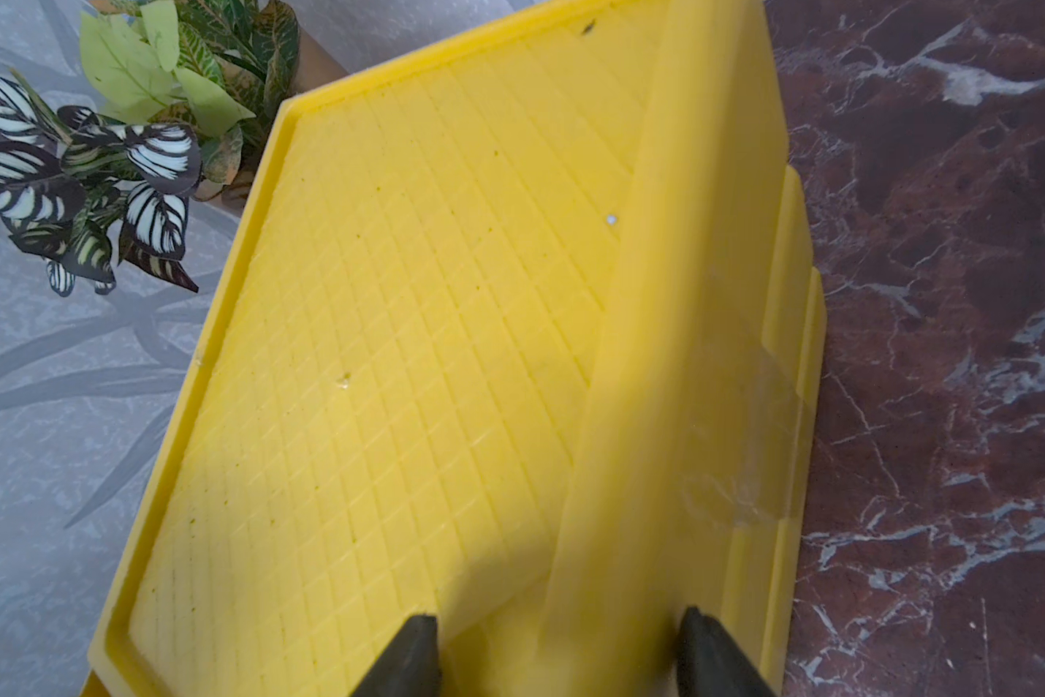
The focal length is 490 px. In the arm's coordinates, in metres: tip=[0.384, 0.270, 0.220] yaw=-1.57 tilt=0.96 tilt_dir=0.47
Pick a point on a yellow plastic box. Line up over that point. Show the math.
Yellow plastic box: pixel (492, 423)
Where the gripper would land: (559, 637)
Gap right in the picture ≈ -0.012 m
Gap up in the picture ≈ 0.038 m
Picture right, in the arm's axes = (cos(yaw), sin(yaw)) = (cos(-1.57), sin(-1.57)) = (0.001, -1.000)
Picture up, in the arm's axes = (-sin(yaw), cos(yaw)) = (1.000, 0.001)
Move = gap right · picture right + gap up · picture up = -0.012 · (0.001, -1.000) + 0.038 · (1.000, 0.001) = (0.038, 0.012) m
Goal = tip + move = (0.384, 0.270) + (0.038, 0.012) = (0.422, 0.282) m
Distance to move = √(0.038² + 0.012²) = 0.040 m
Lined up before the move (within 0.02 m)? 0.040 ≥ 0.02, so no
